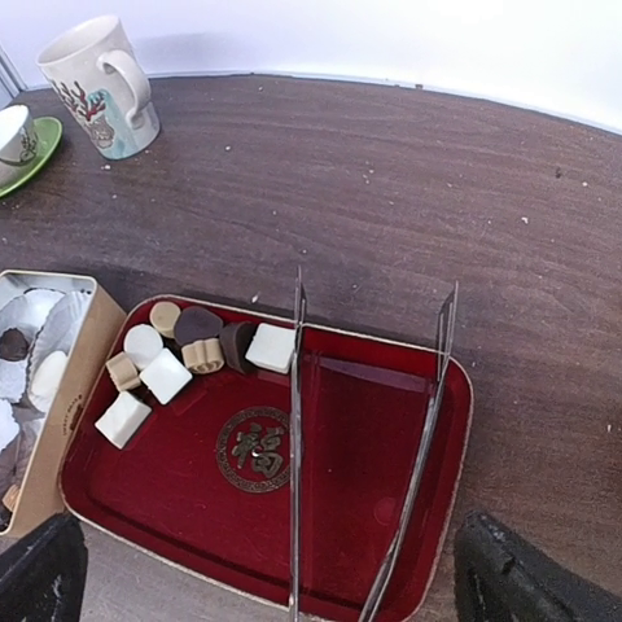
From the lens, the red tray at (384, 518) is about 226 mm away.
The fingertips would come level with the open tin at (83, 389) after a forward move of 175 mm.
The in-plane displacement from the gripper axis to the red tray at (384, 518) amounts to 69 mm right and 115 mm down.
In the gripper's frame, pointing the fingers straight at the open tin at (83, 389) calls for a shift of 125 mm left and 78 mm down.
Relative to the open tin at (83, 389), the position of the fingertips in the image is lower.
